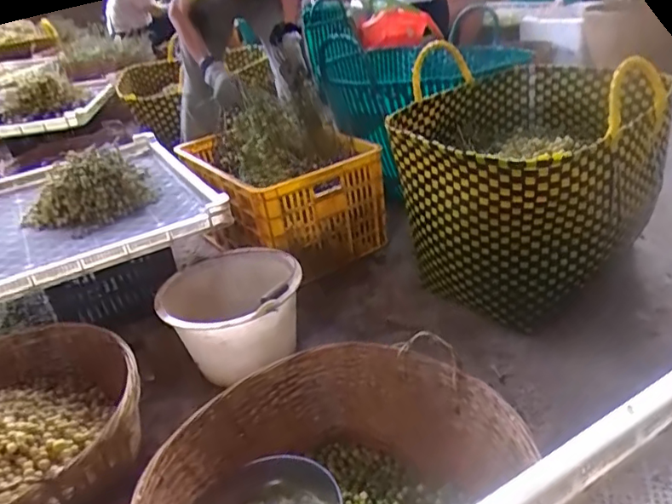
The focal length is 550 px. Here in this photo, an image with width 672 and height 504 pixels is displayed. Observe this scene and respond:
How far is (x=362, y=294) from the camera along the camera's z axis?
4.671 feet

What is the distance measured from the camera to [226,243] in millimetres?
1660

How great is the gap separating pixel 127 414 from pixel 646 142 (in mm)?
1116

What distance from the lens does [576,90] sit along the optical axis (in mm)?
1467

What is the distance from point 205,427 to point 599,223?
831 millimetres

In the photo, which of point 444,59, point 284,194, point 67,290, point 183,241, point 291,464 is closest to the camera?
point 291,464

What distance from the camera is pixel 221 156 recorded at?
5.562 ft

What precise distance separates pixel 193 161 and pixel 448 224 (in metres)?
0.85

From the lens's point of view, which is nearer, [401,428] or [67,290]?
[401,428]

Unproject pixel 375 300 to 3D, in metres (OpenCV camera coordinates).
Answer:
(0.103, 0.127, 1.413)

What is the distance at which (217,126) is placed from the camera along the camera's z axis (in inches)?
68.97

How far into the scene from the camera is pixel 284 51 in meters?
1.55

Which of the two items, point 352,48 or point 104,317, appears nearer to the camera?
point 104,317

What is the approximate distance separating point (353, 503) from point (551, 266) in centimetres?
60.8

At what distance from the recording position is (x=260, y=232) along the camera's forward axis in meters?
1.36

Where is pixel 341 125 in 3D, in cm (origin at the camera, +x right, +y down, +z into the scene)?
(1.9, -38.7, 167.1)

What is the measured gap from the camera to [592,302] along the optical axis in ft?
4.03

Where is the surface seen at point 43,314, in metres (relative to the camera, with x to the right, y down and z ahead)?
(-0.769, 0.165, 1.478)

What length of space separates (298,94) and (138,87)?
2.128 feet

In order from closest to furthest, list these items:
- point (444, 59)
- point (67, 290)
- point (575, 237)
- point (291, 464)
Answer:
point (291, 464)
point (575, 237)
point (67, 290)
point (444, 59)

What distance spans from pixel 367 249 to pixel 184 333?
66.5cm

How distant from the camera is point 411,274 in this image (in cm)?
141.6

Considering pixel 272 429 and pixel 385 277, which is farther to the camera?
pixel 385 277
